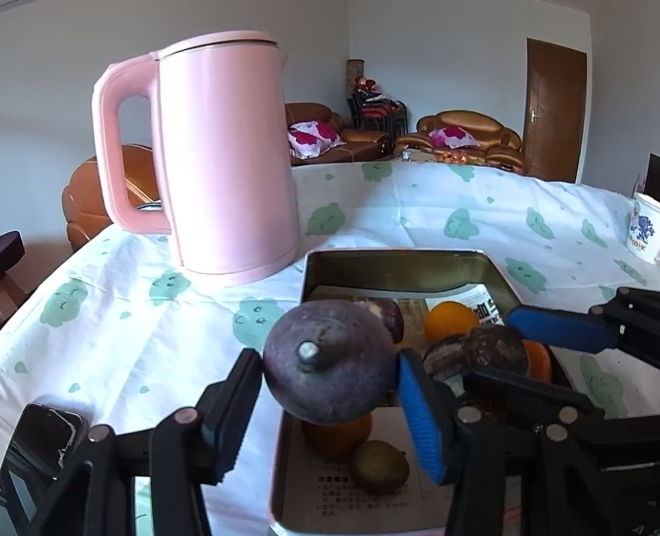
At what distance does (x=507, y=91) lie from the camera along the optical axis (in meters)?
3.13

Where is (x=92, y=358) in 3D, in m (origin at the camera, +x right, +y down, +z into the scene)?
(-0.197, 0.073, 0.193)

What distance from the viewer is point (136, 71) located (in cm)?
18.0

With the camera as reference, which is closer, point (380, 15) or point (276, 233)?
point (276, 233)

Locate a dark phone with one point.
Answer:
(46, 437)

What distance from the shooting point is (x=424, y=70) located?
353.8 centimetres

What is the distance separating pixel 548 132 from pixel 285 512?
4629 mm

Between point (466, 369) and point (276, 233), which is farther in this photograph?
point (276, 233)

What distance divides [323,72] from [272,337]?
14.329 feet

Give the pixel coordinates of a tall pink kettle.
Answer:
[224,153]

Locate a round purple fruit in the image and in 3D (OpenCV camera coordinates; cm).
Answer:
(331, 361), at (0.0, 3.0, 9.6)

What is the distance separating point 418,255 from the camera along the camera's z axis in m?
0.24

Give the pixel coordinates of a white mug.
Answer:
(653,229)

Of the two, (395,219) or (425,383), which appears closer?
(425,383)

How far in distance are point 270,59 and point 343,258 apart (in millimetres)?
186

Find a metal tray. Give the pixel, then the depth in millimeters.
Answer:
(396,254), 245 millimeters

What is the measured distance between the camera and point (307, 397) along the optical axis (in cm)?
9.8

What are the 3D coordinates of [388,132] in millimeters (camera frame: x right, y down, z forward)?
(760, -1773, 3724)

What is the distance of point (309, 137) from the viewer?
2.70m

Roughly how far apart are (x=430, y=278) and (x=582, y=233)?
1.190 feet

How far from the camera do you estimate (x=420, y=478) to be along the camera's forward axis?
12.8 centimetres

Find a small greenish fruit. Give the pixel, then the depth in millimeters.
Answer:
(379, 467), 115 millimeters

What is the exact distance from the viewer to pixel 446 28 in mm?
3071
